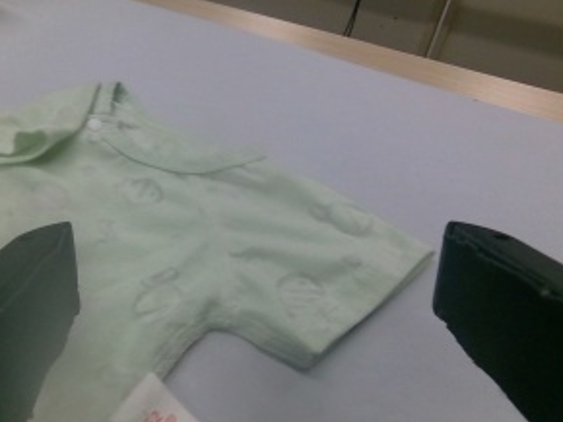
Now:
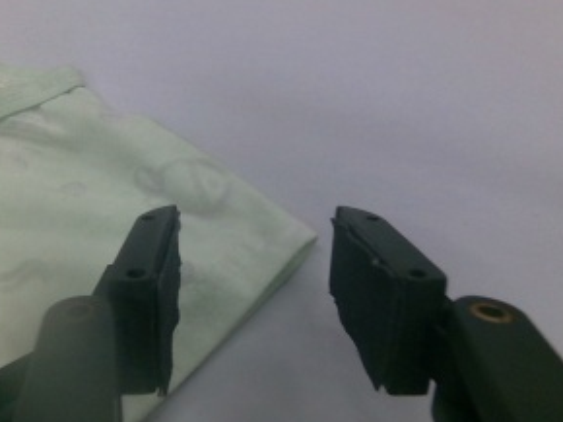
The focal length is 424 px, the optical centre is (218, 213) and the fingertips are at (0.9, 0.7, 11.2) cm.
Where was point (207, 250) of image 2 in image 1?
[365, 252]
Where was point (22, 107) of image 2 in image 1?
[233, 165]
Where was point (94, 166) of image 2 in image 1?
[281, 201]
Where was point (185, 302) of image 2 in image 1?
[358, 276]
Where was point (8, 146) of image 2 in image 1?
[224, 186]
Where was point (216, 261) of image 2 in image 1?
[372, 258]
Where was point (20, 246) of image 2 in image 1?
[245, 239]
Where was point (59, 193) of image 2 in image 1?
[263, 214]
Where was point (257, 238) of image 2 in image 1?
[396, 248]
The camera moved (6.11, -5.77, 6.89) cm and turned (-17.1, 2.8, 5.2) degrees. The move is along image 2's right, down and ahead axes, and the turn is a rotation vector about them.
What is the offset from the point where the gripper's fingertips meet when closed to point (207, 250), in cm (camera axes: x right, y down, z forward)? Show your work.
Match in image 1: (365, 252)
Lens distortion: small
With the camera's turn undone = (365, 252) rotated by (17.1, -2.8, -5.2) degrees = (342, 112)
Shift in y = 112 - 250 = -138 px
Pixels from centre = 112 - 213 = -101 px
Depth = (focal length * move down - pixels from centre * move ahead) / shift = (424 * (-5.77) - (-101) * 6.89) / (-138) = (-2446.48 - (-695.89)) / (-138) = -1750.59 / (-138) = 12.7 cm
Right of the camera = (x - centre x) * depth / focal length = (207 - 218) * 12.7 / 424 = -0.3 cm
Down from the camera = (y - centre y) * depth / focal length = (250 - 213) * 12.7 / 424 = 1.1 cm
Offset = (right, down, depth) - fingertips = (-0.3, 1.1, 12.7) - (0.9, 0.7, 11.2) = (-1.2, 0.4, 1.5) cm
Between the fingers? maybe
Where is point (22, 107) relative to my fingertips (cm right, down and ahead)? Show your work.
Match in image 1: (233, 165)
Lens distortion: small
With the camera's turn undone = (233, 165) rotated by (17.1, -2.8, -5.2) degrees = (202, 28)
Shift in x = 202 - 22 = 180 px
Pixels from centre = 202 - 218 = -16 px
Depth = (focal length * move right - pixels from centre * move ahead) / shift = (424 * 6.11 - (-16) * 6.89) / 180 = (2590.64 - (-110.24)) / 180 = 2700.88 / 180 = 15.0 cm
Right of the camera = (x - centre x) * depth / focal length = (22 - 218) * 15.0 / 424 = -6.9 cm
Down from the camera = (y - centre y) * depth / focal length = (107 - 213) * 15.0 / 424 = -3.8 cm
Offset = (right, down, depth) - fingertips = (-6.9, -3.8, 15.0) - (0.9, 0.7, 11.2) = (-7.8, -4.5, 3.8) cm
Between the fingers? no
